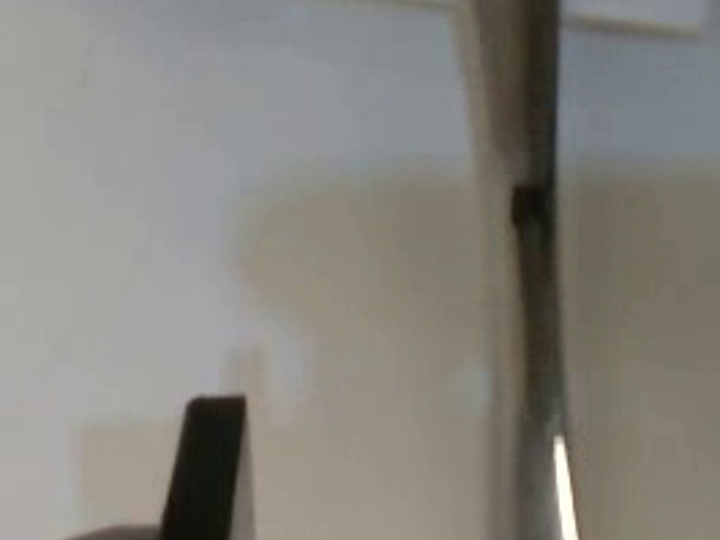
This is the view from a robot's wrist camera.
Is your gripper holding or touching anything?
The view is too blurry and close for me to tell whether the gripper is holding or touching anything.
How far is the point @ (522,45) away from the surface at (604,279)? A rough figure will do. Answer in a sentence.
The real-world distance between the point @ (522,45) and the surface at (604,279) is approximately 4 cm.
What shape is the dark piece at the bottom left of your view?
A narrow upright bar
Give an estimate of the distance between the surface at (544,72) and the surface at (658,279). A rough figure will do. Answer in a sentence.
The 3D distance between the surface at (544,72) and the surface at (658,279) comes to 4 cm.
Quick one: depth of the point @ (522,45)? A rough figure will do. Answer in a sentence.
The picture puts the point @ (522,45) at a depth of 27 cm.
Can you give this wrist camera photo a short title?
Blurry close-up of a pale surface
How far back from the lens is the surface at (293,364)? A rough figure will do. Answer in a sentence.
The camera is separated from the surface at (293,364) by 30 cm.
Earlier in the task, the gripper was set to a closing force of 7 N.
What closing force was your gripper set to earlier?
7 N
